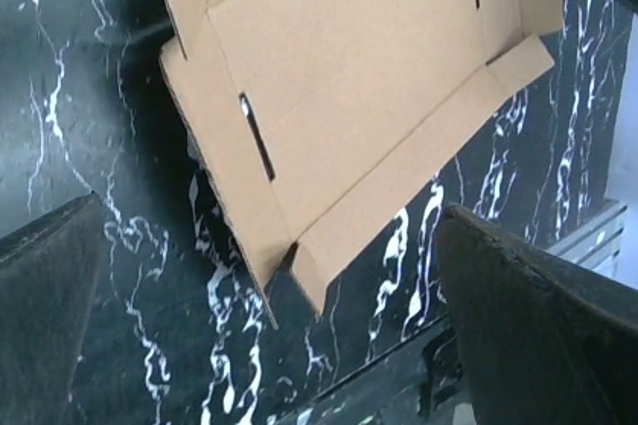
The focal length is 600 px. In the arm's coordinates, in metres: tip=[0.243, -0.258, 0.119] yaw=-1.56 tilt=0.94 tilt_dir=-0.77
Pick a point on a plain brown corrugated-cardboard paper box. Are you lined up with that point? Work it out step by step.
Plain brown corrugated-cardboard paper box: pixel (364, 0)
Where the gripper would land if it went straight down: (78, 137)
Offset right in the image: about 0.161 m
Offset up in the image: about 0.046 m
Image right, in the arm's axes = (cos(yaw), sin(yaw)) = (cos(-1.56), sin(-1.56)) = (0.011, -1.000)
Image up, in the arm's axes = (-sin(yaw), cos(yaw)) = (1.000, 0.011)
Move = offset right * image right + offset up * image up = 0.161 * (0.011, -1.000) + 0.046 * (1.000, 0.011) = (0.048, -0.160) m
Target = tip + move = (0.243, -0.258) + (0.048, -0.160) = (0.291, -0.418) m
Length of the move = sqrt(0.048^2 + (-0.160)^2) = 0.167 m
Lined up (within 0.02 m)? 0.167 >= 0.02, so no
